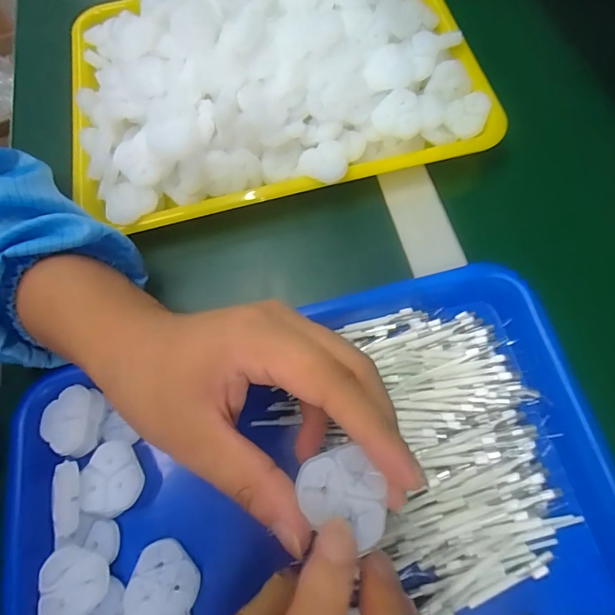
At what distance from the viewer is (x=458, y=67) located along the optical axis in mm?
313

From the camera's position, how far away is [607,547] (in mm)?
256

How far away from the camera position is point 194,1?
1.035 feet

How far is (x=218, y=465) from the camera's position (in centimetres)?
18.9

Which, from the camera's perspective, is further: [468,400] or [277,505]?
[468,400]

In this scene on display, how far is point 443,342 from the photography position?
281 mm

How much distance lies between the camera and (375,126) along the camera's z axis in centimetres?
30.4

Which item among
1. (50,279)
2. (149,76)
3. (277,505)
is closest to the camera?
(277,505)

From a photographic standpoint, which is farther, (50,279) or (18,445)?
(18,445)

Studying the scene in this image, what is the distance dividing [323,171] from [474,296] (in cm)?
13.9

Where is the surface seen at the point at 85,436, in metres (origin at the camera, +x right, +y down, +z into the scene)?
(-0.131, 0.073, 0.272)

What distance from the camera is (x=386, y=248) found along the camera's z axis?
0.327 m

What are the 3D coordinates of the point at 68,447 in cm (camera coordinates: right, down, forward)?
(-13.9, 7.9, 27.1)

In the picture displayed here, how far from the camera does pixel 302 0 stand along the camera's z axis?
31.0 centimetres

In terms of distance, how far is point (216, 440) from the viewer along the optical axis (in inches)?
7.53

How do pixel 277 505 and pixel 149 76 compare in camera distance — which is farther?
pixel 149 76

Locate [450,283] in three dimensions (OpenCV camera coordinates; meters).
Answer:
(0.095, -0.018, 0.283)

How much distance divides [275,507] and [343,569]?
0.108 feet

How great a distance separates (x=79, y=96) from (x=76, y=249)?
0.535 feet

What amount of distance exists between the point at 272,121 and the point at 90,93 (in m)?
0.159

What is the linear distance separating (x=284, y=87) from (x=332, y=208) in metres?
0.098

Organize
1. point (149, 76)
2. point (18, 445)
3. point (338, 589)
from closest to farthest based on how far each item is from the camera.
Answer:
point (338, 589) < point (18, 445) < point (149, 76)

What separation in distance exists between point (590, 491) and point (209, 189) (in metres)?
0.311
